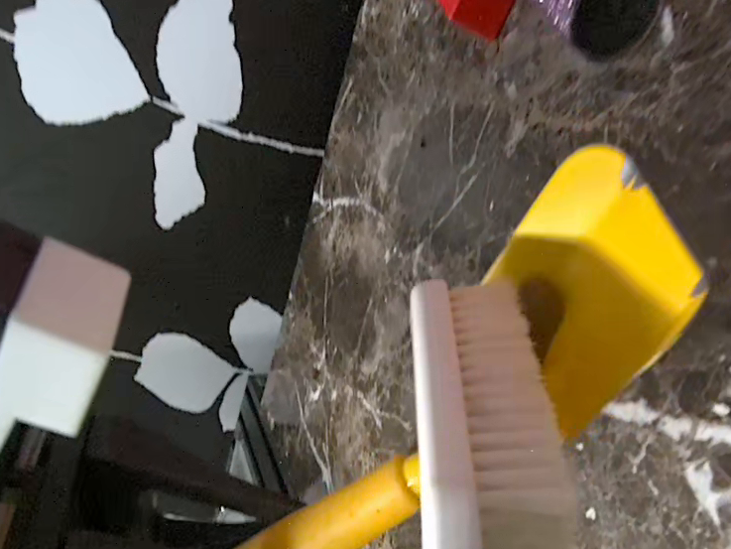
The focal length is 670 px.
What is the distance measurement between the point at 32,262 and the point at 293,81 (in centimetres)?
50.5

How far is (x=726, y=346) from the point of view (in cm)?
19.6

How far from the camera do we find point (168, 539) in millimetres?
227

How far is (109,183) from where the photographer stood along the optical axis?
2.019 ft

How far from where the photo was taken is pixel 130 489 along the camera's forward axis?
215mm

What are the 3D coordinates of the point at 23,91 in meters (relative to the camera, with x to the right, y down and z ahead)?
(-0.268, -0.127, 0.582)

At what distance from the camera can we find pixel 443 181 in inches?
15.33

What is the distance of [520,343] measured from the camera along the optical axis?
0.479 feet

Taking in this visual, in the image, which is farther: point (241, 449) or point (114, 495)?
point (241, 449)

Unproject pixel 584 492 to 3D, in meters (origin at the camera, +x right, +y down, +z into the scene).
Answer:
(0.082, 0.076, 0.234)

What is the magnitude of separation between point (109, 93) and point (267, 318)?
227 millimetres

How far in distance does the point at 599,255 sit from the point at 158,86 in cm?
51.8

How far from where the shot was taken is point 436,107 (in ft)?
1.360

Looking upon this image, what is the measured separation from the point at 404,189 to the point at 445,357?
0.304 m

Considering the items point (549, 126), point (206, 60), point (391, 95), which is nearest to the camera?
point (549, 126)

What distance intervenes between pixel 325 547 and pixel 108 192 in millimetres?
483

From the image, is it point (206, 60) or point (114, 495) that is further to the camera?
point (206, 60)

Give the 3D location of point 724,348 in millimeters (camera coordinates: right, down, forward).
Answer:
(110, 22, 197)

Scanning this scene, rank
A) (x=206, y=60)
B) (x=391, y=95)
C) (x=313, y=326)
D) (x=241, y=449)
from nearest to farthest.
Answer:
(x=391, y=95)
(x=313, y=326)
(x=206, y=60)
(x=241, y=449)

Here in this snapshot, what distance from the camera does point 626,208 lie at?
0.166 metres

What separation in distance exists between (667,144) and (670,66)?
2.8 centimetres

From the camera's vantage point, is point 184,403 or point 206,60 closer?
point 206,60

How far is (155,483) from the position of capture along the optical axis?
0.215 m
